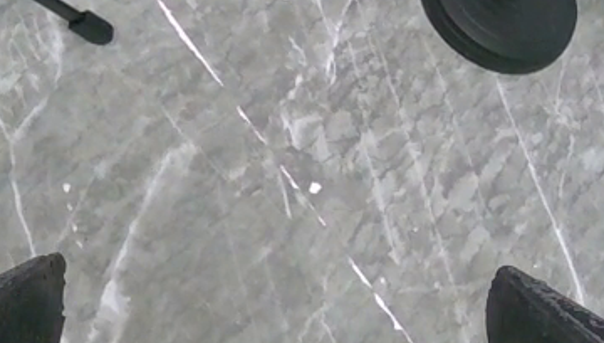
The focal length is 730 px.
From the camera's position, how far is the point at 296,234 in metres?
0.381

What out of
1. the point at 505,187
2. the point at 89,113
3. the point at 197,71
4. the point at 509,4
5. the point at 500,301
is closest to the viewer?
the point at 500,301

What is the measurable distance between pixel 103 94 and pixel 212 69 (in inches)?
2.42

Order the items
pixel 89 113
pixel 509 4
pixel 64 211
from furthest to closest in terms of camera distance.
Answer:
pixel 509 4
pixel 89 113
pixel 64 211

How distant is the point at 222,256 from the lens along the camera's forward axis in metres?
0.365

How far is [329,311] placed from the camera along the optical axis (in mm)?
370

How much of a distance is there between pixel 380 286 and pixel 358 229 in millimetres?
33

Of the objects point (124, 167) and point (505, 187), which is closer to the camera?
point (124, 167)

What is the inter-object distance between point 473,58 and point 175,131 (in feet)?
0.641

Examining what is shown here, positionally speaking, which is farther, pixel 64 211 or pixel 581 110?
pixel 581 110

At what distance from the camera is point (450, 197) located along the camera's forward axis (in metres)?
0.415

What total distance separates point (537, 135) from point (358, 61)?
0.401ft

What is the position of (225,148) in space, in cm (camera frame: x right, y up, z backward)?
(-4.1, 1.2, -38.8)

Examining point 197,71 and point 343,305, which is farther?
point 197,71

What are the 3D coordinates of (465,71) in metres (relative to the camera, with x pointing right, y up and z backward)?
(0.102, 0.062, -0.454)

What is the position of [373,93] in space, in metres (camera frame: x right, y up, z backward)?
(0.042, 0.046, -0.428)

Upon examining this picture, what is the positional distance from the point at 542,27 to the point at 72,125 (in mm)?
296

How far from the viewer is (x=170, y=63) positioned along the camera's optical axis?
39.9 centimetres

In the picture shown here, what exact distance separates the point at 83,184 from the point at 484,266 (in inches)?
8.68

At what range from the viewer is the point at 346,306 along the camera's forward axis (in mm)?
373

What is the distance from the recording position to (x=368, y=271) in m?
0.384

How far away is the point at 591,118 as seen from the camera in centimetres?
46.9

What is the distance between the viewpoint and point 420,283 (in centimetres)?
39.0
